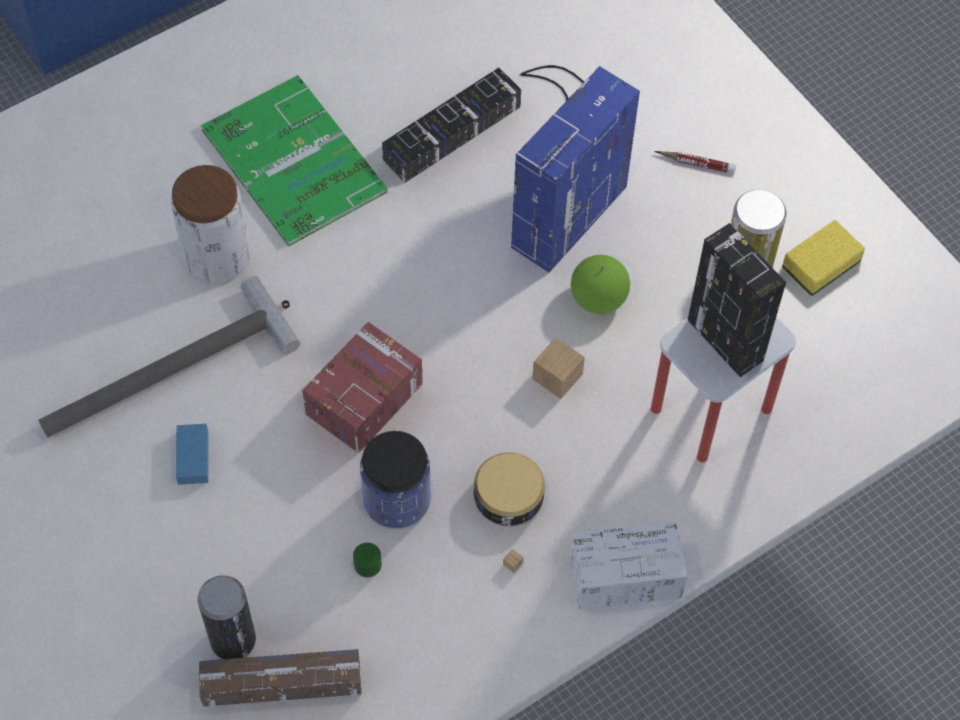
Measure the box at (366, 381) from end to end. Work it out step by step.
Physical size ~ 13.8 cm
Edge pixels: (324, 428), (401, 345)
Size in pixels = sqrt((401 - 324)**2 + (428 - 345)**2) = 113 px
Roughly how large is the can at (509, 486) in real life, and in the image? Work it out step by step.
Physical size ~ 8.9 cm
Edge pixels: (509, 452), (509, 525)
Size in pixels = 525 - 452 = 73 px
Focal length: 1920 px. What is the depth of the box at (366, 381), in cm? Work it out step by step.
Depth = focal length * physical size / size in pixels = 1920 * 13.8 / 113 = 234.5 cm
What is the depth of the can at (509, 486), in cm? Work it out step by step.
Depth = focal length * physical size / size in pixels = 1920 * 8.9 / 73 = 234.1 cm
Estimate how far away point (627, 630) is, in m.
2.230
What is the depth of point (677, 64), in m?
2.640
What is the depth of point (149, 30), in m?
3.605
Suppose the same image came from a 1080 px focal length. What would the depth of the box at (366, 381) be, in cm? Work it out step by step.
Depth = focal length * physical size / size in pixels = 1080 * 13.8 / 113 = 131.9 cm
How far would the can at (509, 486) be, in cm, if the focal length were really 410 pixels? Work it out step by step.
Depth = focal length * physical size / size in pixels = 410 * 8.9 / 73 = 50.0 cm
